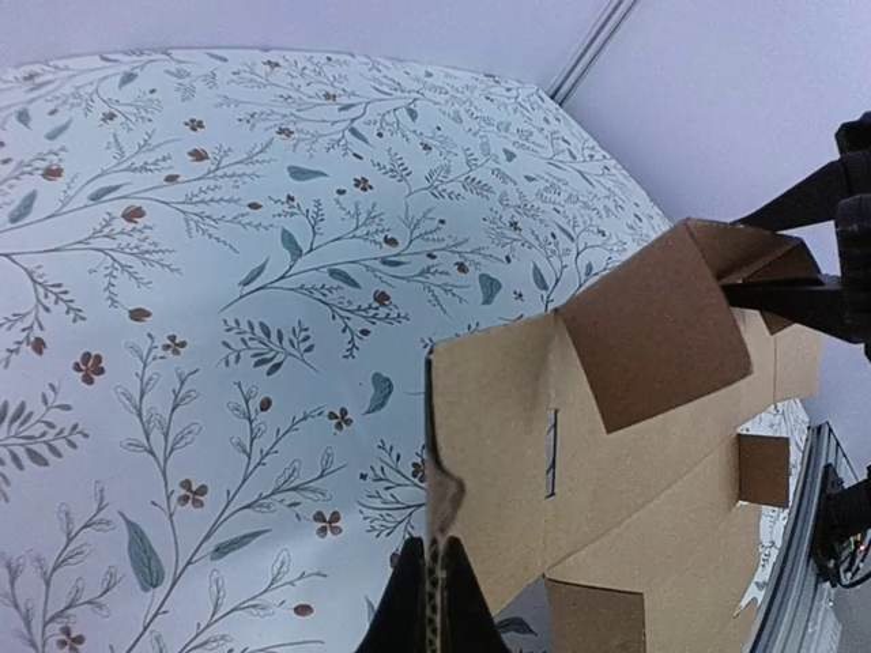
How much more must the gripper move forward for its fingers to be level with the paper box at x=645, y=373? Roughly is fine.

Counting only the direction the gripper points, the paper box is ahead of the jaw tips by 3 centimeters.

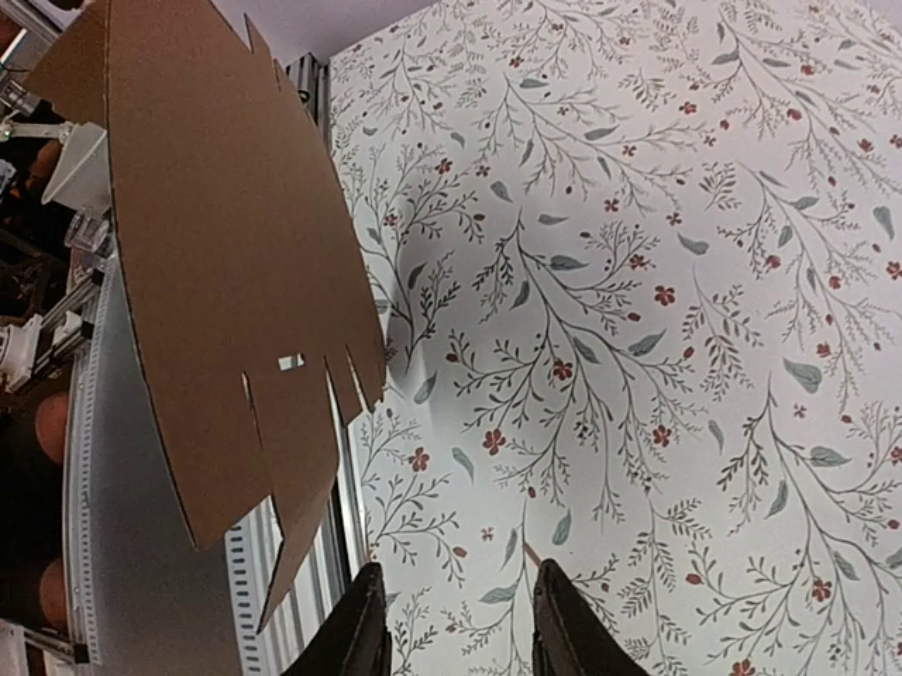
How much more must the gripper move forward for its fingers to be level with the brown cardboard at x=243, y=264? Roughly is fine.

Counting only the direction the gripper points, the brown cardboard at x=243, y=264 is ahead of the jaw tips by 9 centimeters.

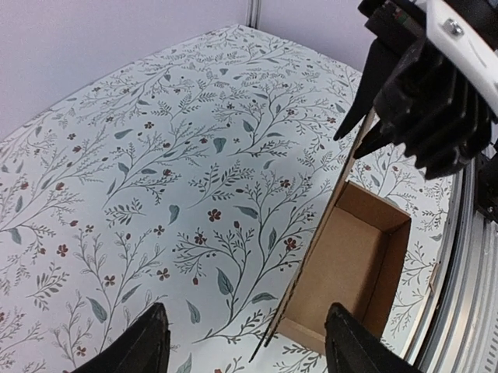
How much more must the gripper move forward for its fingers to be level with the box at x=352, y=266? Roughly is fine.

Counting only the direction the gripper points, the box at x=352, y=266 is ahead of the jaw tips by 15 centimeters.

